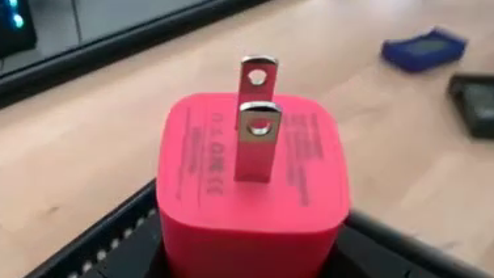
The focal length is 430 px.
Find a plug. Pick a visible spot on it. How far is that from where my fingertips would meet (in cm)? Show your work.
Where the fingertips would meet: at (234, 228), depth ≈ 11.0 cm
Plug: at (250, 173), depth ≈ 7.8 cm
Forward = object depth − fingertip depth = 7.8 − 11.0 = -3.2 cm
Right of the fingertips ≈ 0.0 cm
Down from the fingertips ≈ -1.5 cm
Straight-line distance = √(forward² + right² + down²) = √((-3.2)² + 0.0² + (-1.5)²) = 3.5 cm
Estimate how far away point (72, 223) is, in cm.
23.6
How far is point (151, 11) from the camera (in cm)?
270.0
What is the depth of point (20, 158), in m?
0.282
